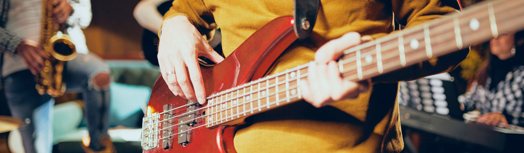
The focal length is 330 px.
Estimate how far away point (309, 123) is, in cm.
53.7
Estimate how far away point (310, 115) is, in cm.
54.1
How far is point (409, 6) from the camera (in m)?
0.54
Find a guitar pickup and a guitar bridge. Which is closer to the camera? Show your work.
Guitar pickup: at (187, 125), depth ≈ 65.4 cm
Guitar bridge: at (149, 132), depth ≈ 74.5 cm
Depths: 65.4 < 74.5
Answer: guitar pickup
